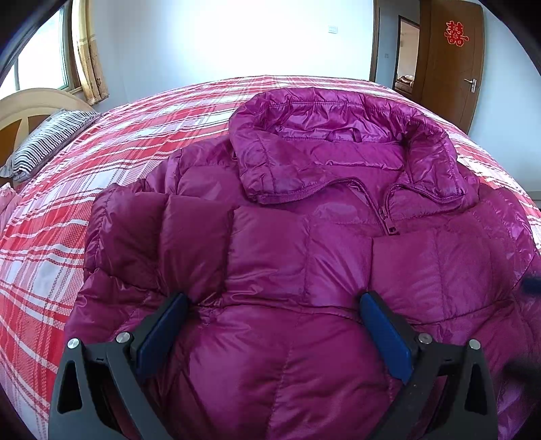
Q1. Is distance camera to the magenta puffer jacket at 304,243 smaller than 6 centimetres?
A1. no

Q2. Measured from the camera, is the spot at 178,82 farther than the spot at 396,132?
A2. yes

Q3. quick q: the spot at 296,223 under 20 centimetres from the cam?
A3. yes

Q4. Find the depth of the spot at 196,160. Give it in cm.
A4. 16.5 centimetres

Q5. farther from camera: the spot at 230,71 or the spot at 166,104?
A5. the spot at 230,71

Q6. I want to know how far the spot at 396,132 is from the spot at 280,371. Give it in cm.
A6. 26.1 centimetres

